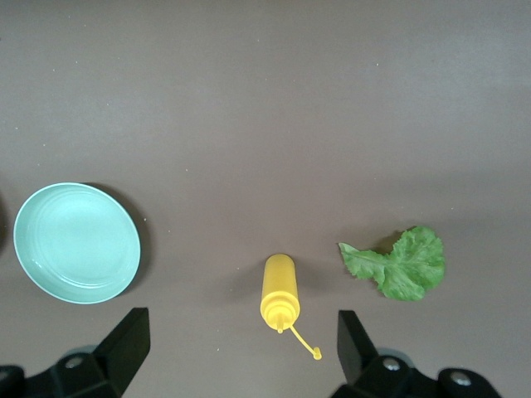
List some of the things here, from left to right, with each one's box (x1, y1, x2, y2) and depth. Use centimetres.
- turquoise plate: [14, 183, 140, 304]; 51.6 cm
- yellow squeeze bottle: [261, 254, 322, 360]; 36.8 cm
- green lettuce leaf: [339, 226, 445, 301]; 49.8 cm

